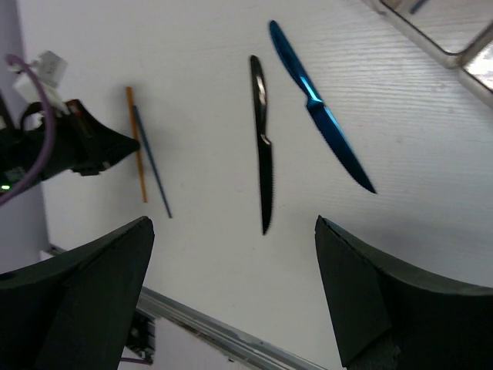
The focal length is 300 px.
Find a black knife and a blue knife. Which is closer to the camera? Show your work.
Black knife: at (259, 89), depth ≈ 35.6 cm
Blue knife: at (320, 113), depth ≈ 32.1 cm
Comparison: 32.1 < 35.6
Closer to the camera: blue knife
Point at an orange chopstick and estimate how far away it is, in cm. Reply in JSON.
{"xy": [129, 89], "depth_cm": 48.0}
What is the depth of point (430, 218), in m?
0.285
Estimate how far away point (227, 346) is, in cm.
47.2
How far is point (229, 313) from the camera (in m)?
0.446
